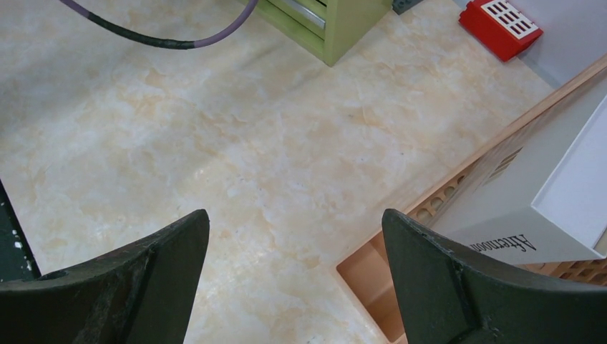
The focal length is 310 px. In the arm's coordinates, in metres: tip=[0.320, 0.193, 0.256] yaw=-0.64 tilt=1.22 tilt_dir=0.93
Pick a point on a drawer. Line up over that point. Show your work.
Drawer: pixel (311, 14)
Going straight down, the gripper lands at: (297, 260)
Gap right in the image ≈ 0.014 m
Gap up in the image ≈ 0.309 m
Image right, in the arm's axes = (cos(yaw), sin(yaw)) = (cos(-0.64), sin(-0.64)) = (0.802, -0.597)
Image up, in the arm's axes = (-sin(yaw), cos(yaw)) = (0.597, 0.802)
Move = gap right × image right + gap up × image up = 0.014 × (0.802, -0.597) + 0.309 × (0.597, 0.802) = (0.196, 0.239) m
Target = tip + move = (0.320, 0.193) + (0.196, 0.239) = (0.516, 0.432) m
Length of the move = √(0.196² + 0.239²) = 0.309 m
Already lined up (within 0.02 m)? 0.309 ≥ 0.02, so no
